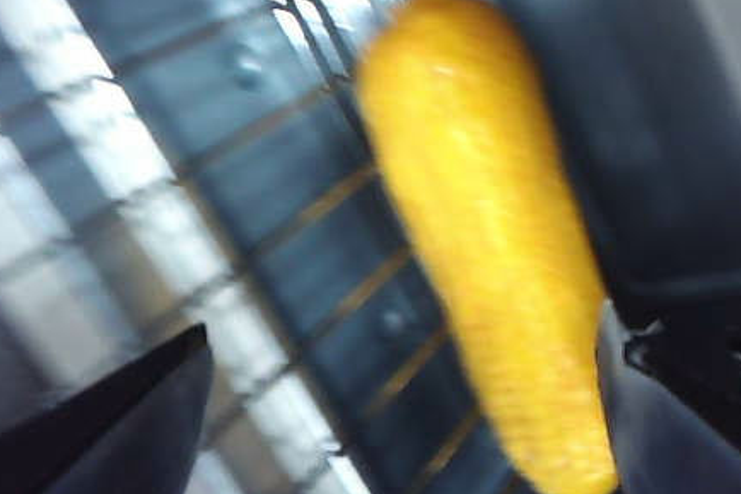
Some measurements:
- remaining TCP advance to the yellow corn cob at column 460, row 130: 58 mm.
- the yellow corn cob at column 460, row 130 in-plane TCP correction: 12 mm to the right, then 22 mm up.
